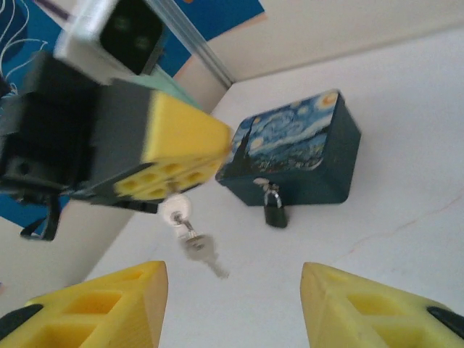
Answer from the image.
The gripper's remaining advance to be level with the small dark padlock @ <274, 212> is 10 inches.
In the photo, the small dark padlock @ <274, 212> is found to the right of the gripper.
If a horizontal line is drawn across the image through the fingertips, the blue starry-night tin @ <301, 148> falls above it.
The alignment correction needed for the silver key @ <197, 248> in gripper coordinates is 1 inch left and 1 inch down.
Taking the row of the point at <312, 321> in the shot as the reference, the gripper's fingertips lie above it.
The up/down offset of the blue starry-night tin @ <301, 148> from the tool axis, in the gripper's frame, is 2 inches down.
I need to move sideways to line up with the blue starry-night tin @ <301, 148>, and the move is 3 inches right.
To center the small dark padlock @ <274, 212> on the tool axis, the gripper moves 2 inches right and 6 inches down.
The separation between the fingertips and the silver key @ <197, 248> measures 2 inches.
